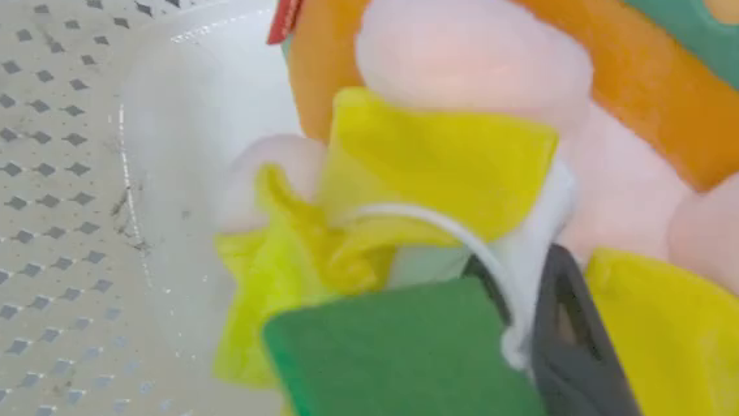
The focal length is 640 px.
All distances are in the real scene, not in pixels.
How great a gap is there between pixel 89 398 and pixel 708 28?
0.241 meters

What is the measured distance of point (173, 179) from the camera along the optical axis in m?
0.333

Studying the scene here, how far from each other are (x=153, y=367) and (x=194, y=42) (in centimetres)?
14.7

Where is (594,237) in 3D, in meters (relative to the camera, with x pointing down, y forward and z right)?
(0.006, 0.111, 0.040)

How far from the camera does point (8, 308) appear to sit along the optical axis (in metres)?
0.249

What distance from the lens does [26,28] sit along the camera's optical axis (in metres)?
0.268

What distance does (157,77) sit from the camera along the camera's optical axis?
0.325m

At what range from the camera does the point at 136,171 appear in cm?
32.4

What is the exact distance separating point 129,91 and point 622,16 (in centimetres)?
25.4

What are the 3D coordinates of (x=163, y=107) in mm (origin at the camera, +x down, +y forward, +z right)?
(-46, 329, -93)

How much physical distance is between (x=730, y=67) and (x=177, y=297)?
10.30 inches

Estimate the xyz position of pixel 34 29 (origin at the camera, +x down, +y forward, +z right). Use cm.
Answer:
(-6.6, 27.1, -12.0)

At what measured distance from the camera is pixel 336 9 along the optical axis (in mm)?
130

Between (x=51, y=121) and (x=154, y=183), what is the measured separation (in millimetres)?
57

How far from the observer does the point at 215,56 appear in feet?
1.069

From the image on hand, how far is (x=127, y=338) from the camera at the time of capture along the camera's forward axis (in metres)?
0.287

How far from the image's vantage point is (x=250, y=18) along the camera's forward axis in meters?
0.322

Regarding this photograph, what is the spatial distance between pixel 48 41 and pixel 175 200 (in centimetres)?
8.6
